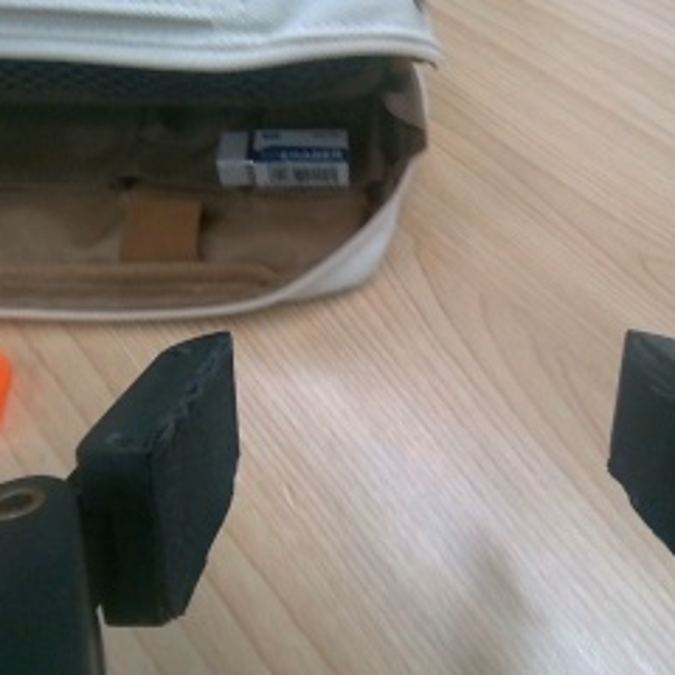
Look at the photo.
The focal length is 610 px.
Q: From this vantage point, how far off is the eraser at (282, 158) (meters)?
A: about 0.200 m
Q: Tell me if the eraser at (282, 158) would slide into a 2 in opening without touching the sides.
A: yep
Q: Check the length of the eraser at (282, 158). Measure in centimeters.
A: about 4.2 cm
